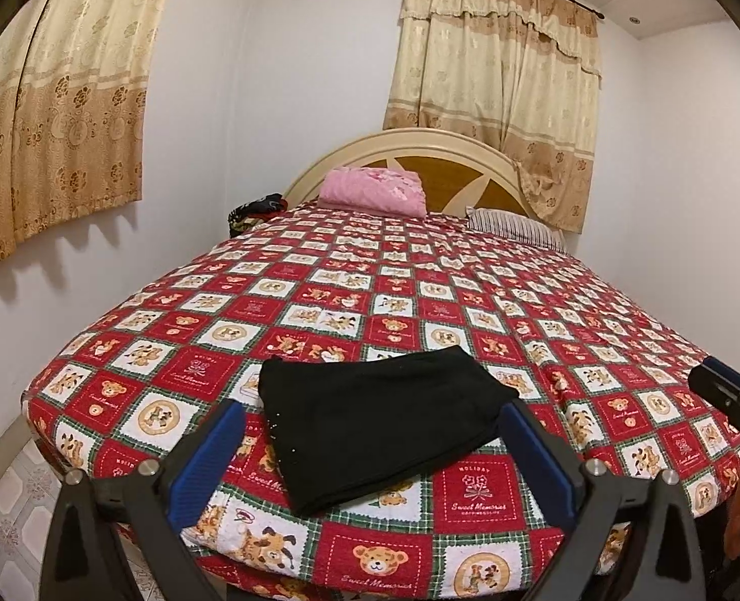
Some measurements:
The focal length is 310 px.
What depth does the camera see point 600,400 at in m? approx. 0.33 m
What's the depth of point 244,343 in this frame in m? approx. 0.40 m
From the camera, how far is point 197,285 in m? approx. 0.55 m
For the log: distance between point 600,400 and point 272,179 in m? approx. 1.90 m
